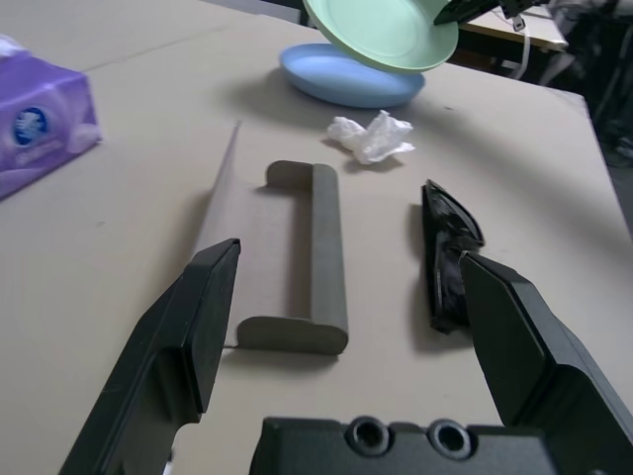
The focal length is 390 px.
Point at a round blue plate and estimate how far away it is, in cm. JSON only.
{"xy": [347, 77], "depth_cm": 52.7}
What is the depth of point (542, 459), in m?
0.06
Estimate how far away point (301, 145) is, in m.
0.38
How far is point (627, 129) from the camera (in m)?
1.82
